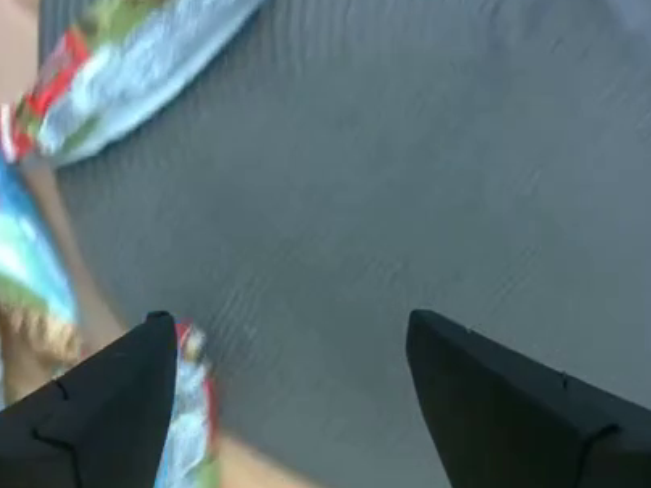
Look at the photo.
Which lies at the greater depth: the spot at (128,148) or the spot at (157,376)?
The spot at (128,148).

Find the depth of the spot at (427,169). (in cm) No need to be exact.
20 cm.

What is the distance between the camera and the spot at (319,102)? (in cm) No need to be exact.
20 cm.

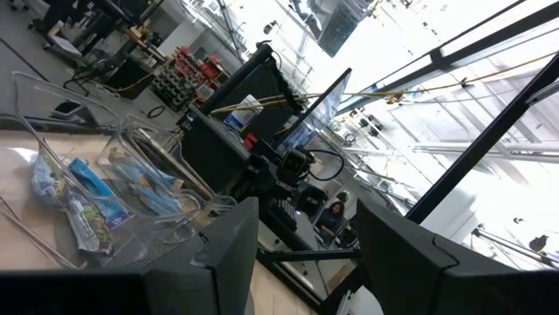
Which lies at the greater depth: the spot at (114,13) or the spot at (251,284)?
The spot at (114,13).

Find the depth of the spot at (527,40). (in cm) No need to be exact.
242 cm.

What is the distance between the camera and the spot at (318,65)? (in cm) No need to be exact.
434 cm.

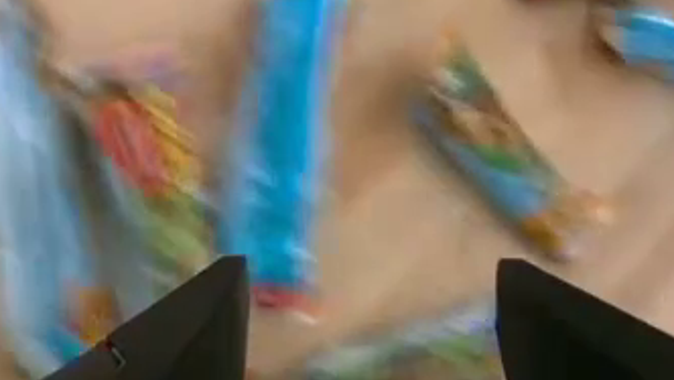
Which lies at the greater depth: the spot at (437,354) or the spot at (206,248)?
The spot at (437,354).

Find the depth of the spot at (212,27). (in cm) No need to be exact.
22 cm.

What is the distance between the camera and the spot at (449,192)? (in cm) No need to be exact.
27 cm.

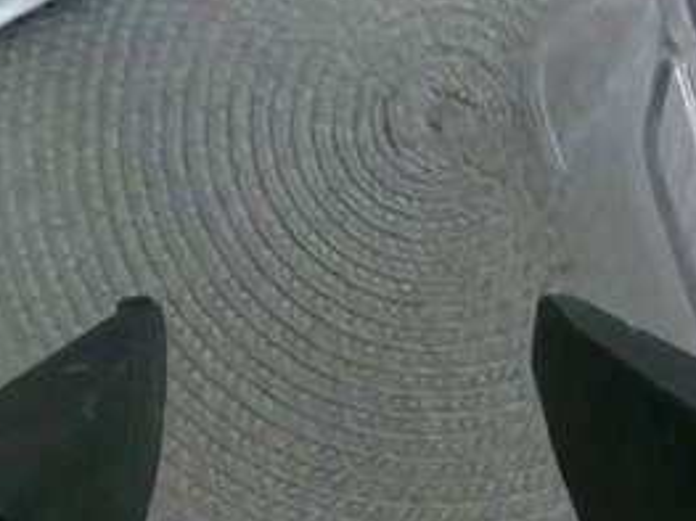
Find the depth of the spot at (490,62). (in cm) No need to be exact.
22 cm.

What is the distance between the camera and the spot at (395,186)? (in cm) No need to be exact.
22 cm.

